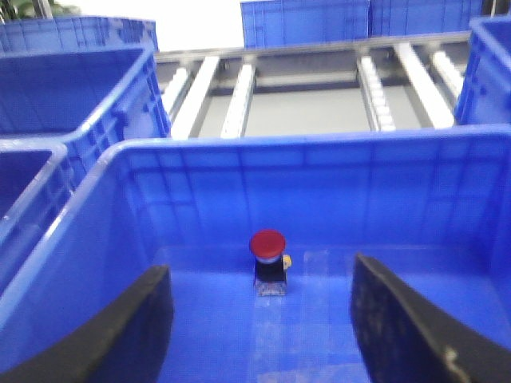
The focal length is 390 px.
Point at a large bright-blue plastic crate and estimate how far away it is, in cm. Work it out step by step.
Pixel: (277, 23)
Endpoints: (243, 26), (367, 16)
Apparent size = sqrt((367 - 243)^2 + (26 - 16)^2) = 124 px
Real size: about 41.8 cm
Depth = focal length * real size / apparent size = 390 * 41.8 / 124 = 131.5 cm
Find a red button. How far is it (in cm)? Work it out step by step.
Pixel: (267, 242)
Endpoints: (250, 243), (285, 243)
Apparent size = 285 - 250 = 35 px
Real size: about 3.7 cm
Depth = focal length * real size / apparent size = 390 * 3.7 / 35 = 41.2 cm
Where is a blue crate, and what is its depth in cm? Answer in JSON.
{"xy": [84, 32], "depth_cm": 142.4}
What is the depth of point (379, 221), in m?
0.464
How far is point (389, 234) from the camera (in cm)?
47.5
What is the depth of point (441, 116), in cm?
68.5
